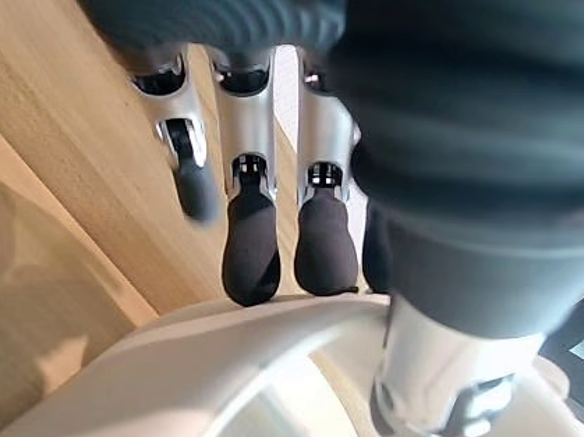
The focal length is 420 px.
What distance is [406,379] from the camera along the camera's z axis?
0.078m

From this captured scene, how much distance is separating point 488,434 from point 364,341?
44 mm

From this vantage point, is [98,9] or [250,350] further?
[250,350]

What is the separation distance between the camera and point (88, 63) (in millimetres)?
95

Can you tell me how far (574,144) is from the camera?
1.92 inches

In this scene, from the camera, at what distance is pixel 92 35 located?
0.309ft

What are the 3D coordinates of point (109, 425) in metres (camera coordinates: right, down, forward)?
(-0.034, 0.039, 0.074)

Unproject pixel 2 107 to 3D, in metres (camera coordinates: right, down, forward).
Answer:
(-0.061, -0.023, 0.088)

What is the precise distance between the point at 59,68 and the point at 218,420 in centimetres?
8.1

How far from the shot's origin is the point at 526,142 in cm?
4.9

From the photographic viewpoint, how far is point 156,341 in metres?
0.099

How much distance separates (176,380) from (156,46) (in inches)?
2.52

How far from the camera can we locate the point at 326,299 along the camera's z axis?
3.97 inches

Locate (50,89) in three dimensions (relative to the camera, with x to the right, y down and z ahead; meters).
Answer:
(-0.052, -0.028, 0.091)

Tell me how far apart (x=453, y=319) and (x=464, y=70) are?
3.6 centimetres

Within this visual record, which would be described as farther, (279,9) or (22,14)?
(22,14)

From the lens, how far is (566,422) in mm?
91

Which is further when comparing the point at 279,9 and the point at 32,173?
the point at 32,173

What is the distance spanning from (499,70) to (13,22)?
0.091m

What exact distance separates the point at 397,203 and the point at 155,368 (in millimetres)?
65

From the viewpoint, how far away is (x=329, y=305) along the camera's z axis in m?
0.095
